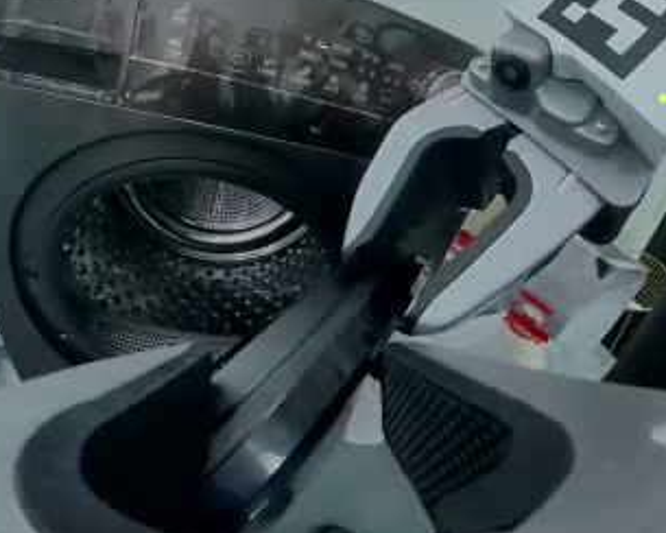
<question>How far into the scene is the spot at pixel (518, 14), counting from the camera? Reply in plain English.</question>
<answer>The spot at pixel (518, 14) sits 0.131m from the camera.</answer>
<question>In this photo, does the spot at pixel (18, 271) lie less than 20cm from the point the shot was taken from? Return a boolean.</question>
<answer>false</answer>
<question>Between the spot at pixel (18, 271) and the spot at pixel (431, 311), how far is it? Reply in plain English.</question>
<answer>A straight line from the spot at pixel (431, 311) to the spot at pixel (18, 271) would be 0.452m long.</answer>
